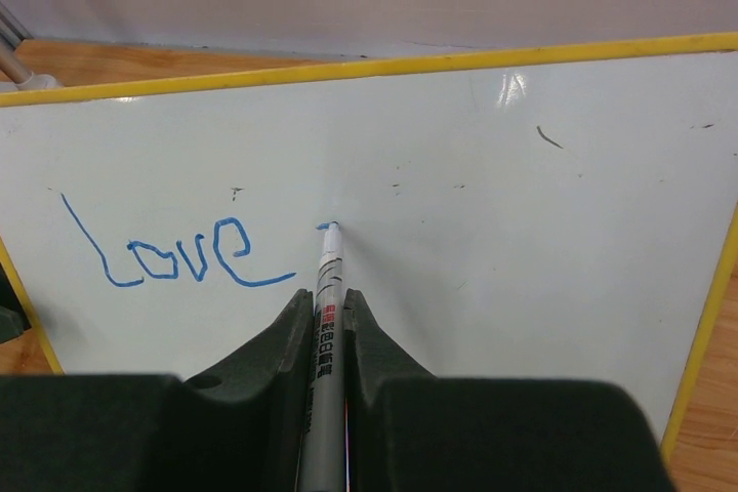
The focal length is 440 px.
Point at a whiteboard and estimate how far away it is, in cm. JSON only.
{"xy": [526, 187], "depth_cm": 18.1}
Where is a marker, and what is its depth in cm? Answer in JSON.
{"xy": [321, 472], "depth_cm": 8.1}
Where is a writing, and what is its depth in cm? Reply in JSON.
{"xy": [142, 250], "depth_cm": 21.7}
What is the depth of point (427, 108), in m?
0.173
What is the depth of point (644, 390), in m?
0.214
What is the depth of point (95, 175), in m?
0.203
